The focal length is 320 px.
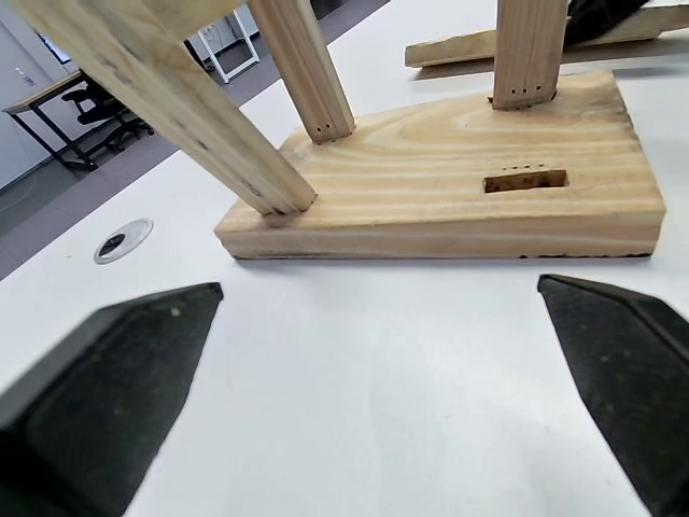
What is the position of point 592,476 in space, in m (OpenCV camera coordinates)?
(0.079, 0.067, 0.109)

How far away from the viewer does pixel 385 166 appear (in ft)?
0.70

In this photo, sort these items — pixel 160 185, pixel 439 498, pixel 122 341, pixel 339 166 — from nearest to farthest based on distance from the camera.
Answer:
pixel 122 341
pixel 439 498
pixel 339 166
pixel 160 185

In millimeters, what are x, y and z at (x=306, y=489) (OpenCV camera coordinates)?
(-21, 88, 135)

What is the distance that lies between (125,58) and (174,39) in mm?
21

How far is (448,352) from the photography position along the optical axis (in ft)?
0.49

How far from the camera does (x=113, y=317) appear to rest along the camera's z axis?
6.1 centimetres

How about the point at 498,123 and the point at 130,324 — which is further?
the point at 498,123

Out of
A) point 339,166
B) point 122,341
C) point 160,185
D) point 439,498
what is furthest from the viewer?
point 160,185

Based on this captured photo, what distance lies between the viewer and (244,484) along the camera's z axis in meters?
0.14

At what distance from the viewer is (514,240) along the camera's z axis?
0.531 feet

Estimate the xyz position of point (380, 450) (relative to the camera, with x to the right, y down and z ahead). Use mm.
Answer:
(10, 72, 134)

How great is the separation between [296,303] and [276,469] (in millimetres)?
88

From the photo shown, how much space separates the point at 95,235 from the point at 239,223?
233mm

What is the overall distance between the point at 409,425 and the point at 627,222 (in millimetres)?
127

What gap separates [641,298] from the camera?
65 millimetres

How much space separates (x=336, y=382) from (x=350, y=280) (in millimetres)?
63

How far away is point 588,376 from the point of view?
7.5 cm

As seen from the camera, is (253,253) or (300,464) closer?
(300,464)

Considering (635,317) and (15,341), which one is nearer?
(635,317)

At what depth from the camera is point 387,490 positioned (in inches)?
4.94

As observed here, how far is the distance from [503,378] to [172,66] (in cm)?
19.0

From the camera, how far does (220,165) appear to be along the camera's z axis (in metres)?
0.18
